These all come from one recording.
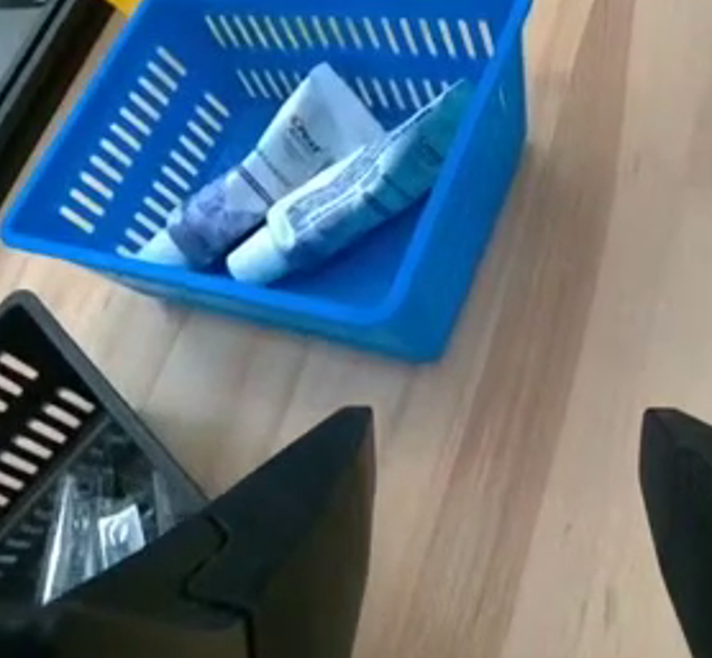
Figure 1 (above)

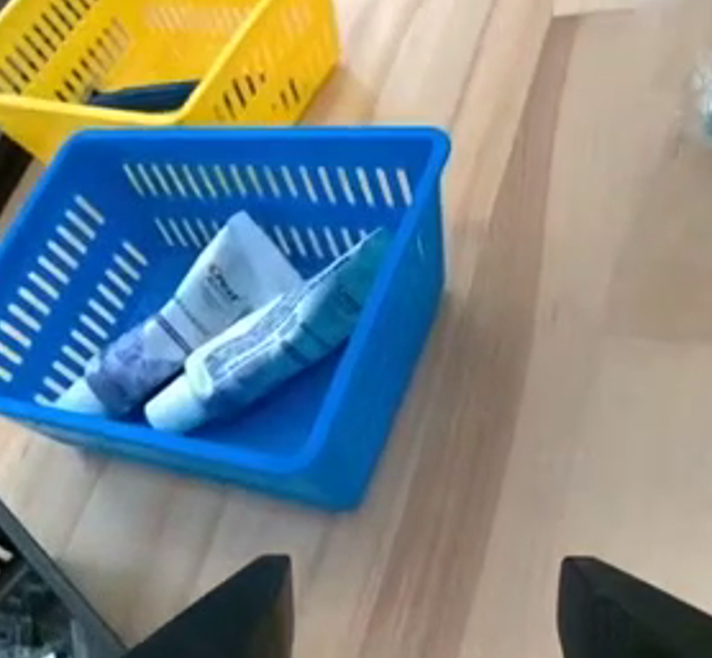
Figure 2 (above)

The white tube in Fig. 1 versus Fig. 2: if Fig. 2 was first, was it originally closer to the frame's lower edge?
Yes
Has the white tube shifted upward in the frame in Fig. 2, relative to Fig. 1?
No
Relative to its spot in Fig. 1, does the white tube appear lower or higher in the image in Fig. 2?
Lower
